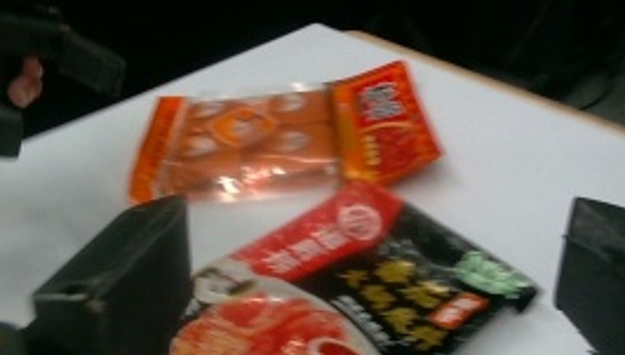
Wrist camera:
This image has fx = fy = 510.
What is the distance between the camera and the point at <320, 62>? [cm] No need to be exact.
Maybe 61 cm.
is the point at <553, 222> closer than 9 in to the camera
No.
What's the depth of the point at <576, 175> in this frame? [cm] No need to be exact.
About 40 cm.
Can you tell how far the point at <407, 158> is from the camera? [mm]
The camera is 413 mm from the point at <407, 158>.
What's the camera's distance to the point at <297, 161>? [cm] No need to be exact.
I'd estimate 42 cm.
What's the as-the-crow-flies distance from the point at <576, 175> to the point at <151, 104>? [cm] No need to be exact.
About 42 cm apart.
